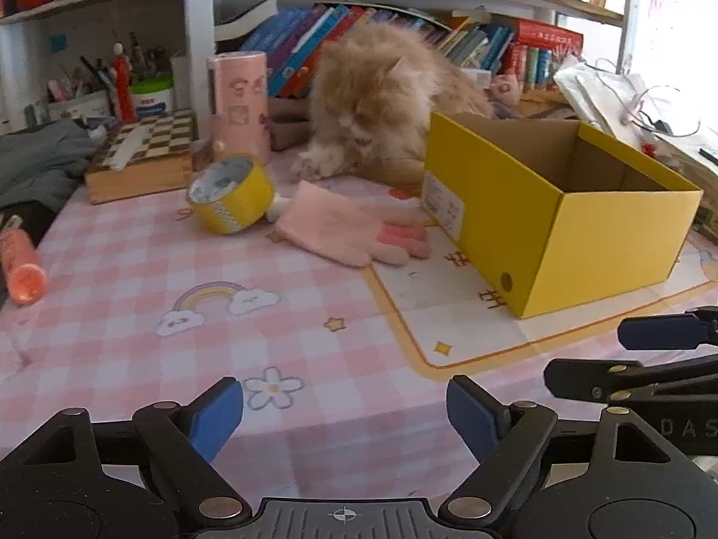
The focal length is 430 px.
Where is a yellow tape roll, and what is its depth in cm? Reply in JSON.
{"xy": [232, 192], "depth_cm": 38.6}
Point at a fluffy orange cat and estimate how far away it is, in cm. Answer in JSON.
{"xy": [380, 82], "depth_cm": 48.1}
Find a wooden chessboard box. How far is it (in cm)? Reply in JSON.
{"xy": [160, 164], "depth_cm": 48.8}
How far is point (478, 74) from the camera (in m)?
0.769
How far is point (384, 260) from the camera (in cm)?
38.7
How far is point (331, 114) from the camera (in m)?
0.507
